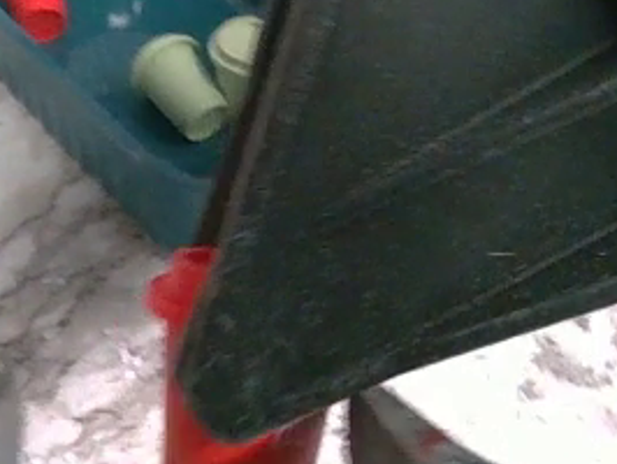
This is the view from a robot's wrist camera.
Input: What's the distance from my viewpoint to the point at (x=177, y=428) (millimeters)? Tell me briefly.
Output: Somewhere near 142 mm.
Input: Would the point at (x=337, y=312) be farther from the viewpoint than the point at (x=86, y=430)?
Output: No
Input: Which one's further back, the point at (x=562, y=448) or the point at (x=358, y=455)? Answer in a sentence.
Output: I'd go with the point at (x=562, y=448).
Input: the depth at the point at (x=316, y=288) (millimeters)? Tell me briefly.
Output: 122 mm from the camera.
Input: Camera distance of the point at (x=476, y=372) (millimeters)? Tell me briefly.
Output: Approximately 373 mm.
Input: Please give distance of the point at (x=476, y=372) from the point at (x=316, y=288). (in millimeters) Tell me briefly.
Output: About 264 mm apart.
